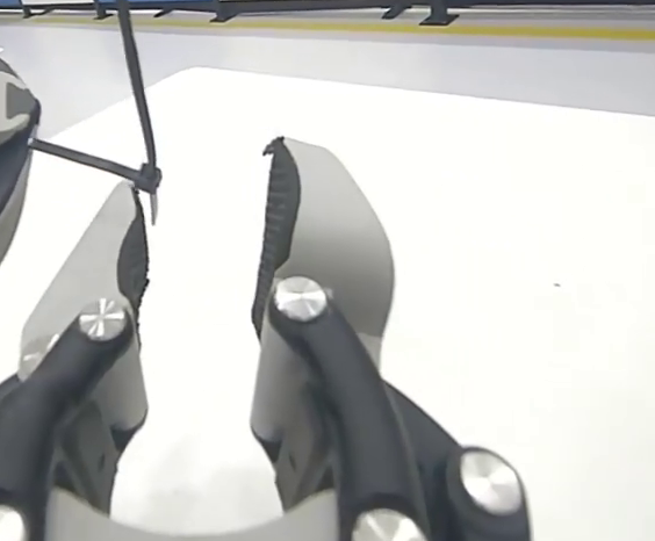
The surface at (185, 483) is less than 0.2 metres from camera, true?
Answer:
No.
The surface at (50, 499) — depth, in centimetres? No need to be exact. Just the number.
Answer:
6
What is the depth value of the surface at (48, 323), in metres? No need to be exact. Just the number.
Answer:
0.08
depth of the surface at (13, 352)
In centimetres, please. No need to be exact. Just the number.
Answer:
33
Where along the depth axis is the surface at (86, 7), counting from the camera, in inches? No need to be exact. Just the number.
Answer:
134
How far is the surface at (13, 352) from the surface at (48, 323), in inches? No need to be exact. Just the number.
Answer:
12
